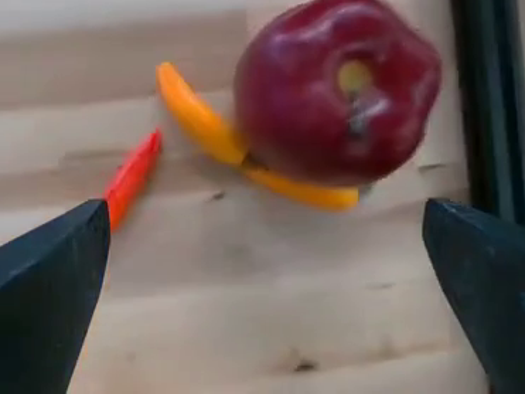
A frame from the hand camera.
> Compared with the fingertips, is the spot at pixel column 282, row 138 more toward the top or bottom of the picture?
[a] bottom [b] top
[b]
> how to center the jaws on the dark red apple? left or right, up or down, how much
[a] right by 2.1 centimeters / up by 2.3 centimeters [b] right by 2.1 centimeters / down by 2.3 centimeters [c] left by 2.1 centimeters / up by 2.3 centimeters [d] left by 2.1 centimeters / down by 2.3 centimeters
[a]
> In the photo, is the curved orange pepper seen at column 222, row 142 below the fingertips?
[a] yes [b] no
[b]
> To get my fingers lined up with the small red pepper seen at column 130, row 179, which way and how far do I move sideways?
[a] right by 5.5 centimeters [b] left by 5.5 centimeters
[b]
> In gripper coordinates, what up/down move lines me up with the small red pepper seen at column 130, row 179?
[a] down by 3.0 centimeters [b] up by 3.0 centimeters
[a]
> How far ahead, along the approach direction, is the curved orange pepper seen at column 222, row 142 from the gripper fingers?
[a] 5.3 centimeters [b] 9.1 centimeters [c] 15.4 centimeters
[b]
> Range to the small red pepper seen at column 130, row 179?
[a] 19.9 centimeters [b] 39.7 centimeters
[a]
